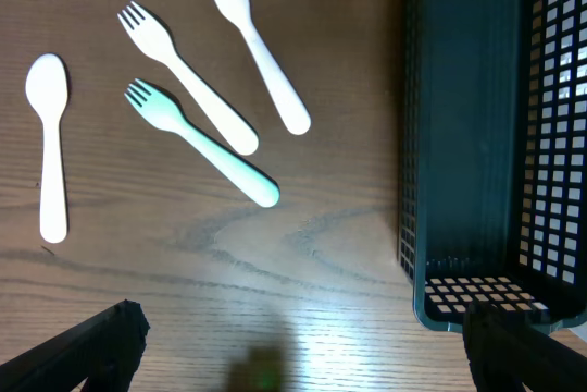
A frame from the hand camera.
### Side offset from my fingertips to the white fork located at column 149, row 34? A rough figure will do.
About 13 cm left.

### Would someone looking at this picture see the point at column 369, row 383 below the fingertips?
Yes.

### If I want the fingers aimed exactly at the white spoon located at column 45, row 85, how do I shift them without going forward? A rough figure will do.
About 22 cm left and 3 cm up.

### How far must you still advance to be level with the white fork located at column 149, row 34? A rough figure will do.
Roughly 25 cm.

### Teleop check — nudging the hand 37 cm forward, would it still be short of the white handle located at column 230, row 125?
no

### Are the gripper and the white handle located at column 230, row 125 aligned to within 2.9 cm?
no

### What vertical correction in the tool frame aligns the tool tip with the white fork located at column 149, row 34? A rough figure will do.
Should be 6 cm up.

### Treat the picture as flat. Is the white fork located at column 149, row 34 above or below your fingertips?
The white fork located at column 149, row 34 appears above the fingertips in the picture.

